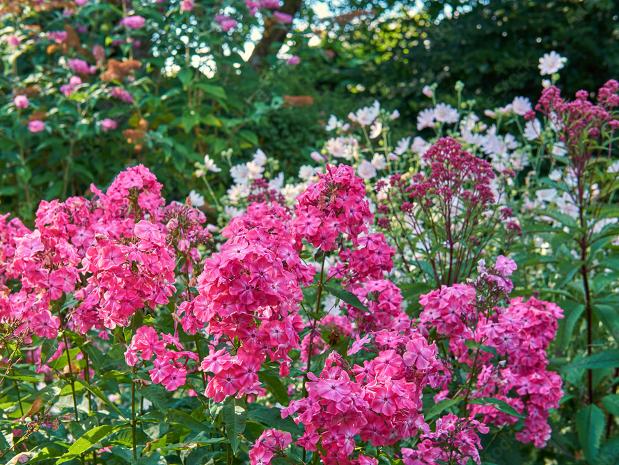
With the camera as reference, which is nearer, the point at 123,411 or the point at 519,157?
the point at 123,411

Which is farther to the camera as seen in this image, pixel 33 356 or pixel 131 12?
pixel 131 12

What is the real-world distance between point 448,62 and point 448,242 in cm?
676

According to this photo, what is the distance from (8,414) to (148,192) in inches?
36.1

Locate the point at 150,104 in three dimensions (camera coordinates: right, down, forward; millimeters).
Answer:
(-1343, -1079, 4519)

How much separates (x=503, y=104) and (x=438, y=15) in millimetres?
1978

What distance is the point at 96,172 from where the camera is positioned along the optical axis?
4673mm

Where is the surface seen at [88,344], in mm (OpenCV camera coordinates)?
(-656, 331, 1592)

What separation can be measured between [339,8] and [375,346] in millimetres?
8612

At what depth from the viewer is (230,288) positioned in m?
1.17

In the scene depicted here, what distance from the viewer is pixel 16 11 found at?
14.4 ft

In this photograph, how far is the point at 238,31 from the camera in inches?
188

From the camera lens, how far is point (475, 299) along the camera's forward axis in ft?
5.33

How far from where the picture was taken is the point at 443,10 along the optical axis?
8.81 m

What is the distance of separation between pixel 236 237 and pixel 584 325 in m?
3.00

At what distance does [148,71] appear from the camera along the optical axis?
474cm

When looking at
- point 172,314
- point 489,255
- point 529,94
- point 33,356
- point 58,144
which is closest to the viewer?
point 172,314

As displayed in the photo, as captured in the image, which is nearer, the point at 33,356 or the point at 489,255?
the point at 33,356

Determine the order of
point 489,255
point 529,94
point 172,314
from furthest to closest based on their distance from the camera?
point 529,94 → point 489,255 → point 172,314

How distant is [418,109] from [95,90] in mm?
5159

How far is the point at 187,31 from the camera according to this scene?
4383mm

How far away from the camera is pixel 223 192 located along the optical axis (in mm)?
4581

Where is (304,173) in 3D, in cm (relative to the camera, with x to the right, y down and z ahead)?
(-3, -35, 326)
